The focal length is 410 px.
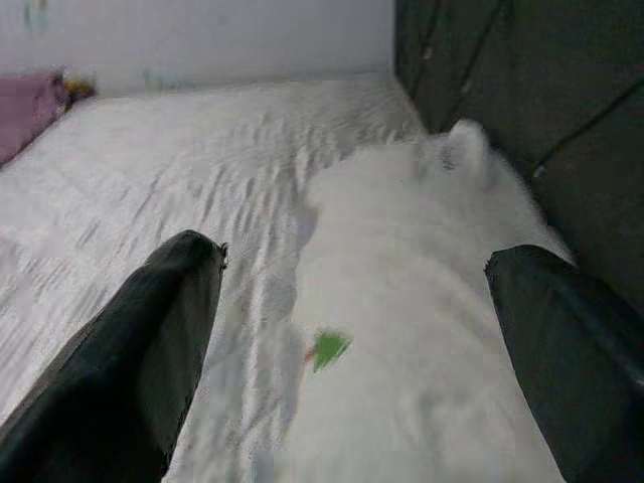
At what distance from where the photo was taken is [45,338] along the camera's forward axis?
594mm

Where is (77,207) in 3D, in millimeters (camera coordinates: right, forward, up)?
(-512, 867, 67)

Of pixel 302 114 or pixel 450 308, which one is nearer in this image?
pixel 450 308

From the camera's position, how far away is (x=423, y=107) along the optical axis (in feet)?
3.273

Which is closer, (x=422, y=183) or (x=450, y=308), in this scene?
(x=450, y=308)

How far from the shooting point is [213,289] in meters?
0.096

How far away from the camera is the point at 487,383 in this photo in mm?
311

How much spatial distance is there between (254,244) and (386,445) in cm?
47.5

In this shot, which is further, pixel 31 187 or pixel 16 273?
pixel 31 187

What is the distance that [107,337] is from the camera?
0.060m

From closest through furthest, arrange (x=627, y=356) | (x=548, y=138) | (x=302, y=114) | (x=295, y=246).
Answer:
(x=627, y=356) < (x=548, y=138) < (x=295, y=246) < (x=302, y=114)

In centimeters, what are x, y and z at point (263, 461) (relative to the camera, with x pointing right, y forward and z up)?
(-6.3, 44.2, -23.7)

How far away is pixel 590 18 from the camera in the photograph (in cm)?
38.7

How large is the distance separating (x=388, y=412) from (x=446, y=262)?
0.504ft

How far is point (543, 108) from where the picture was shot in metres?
0.474

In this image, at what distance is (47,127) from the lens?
48.67 inches

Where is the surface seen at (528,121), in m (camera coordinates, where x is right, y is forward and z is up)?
(0.257, 0.511, 0.147)

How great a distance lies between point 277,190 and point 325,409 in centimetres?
58.8

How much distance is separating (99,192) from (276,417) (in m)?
0.686

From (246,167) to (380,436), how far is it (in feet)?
2.408

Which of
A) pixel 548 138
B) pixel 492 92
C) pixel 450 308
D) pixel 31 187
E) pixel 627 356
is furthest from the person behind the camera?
pixel 31 187

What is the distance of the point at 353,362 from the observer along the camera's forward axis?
347 millimetres

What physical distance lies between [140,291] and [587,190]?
452 mm
